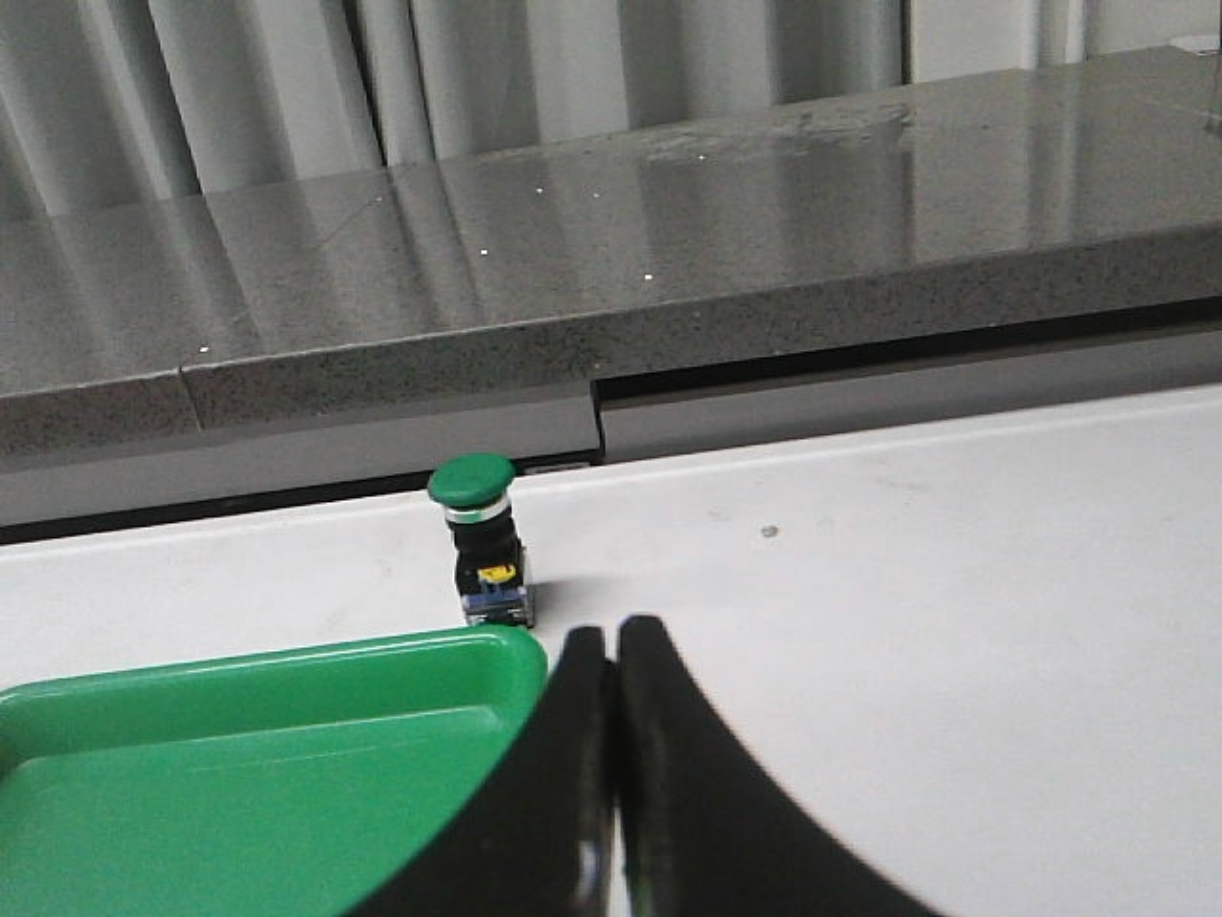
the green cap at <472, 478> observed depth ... 40.6 centimeters.
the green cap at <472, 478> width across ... 3.7 centimeters.
